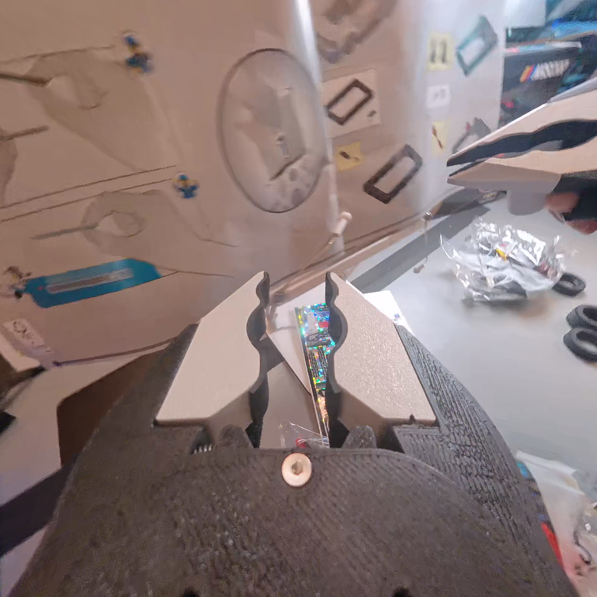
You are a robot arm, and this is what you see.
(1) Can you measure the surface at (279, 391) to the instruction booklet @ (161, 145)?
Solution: 0.279 meters.
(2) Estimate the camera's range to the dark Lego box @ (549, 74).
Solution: 0.410 meters.
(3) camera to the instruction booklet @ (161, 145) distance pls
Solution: 0.120 meters.
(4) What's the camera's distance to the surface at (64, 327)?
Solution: 0.147 meters.
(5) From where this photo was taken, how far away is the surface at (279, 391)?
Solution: 0.319 meters.
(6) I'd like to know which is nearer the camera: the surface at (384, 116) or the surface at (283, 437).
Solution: The surface at (384, 116).
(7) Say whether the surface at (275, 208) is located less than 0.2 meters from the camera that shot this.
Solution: Yep.
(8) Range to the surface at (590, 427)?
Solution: 0.273 meters.
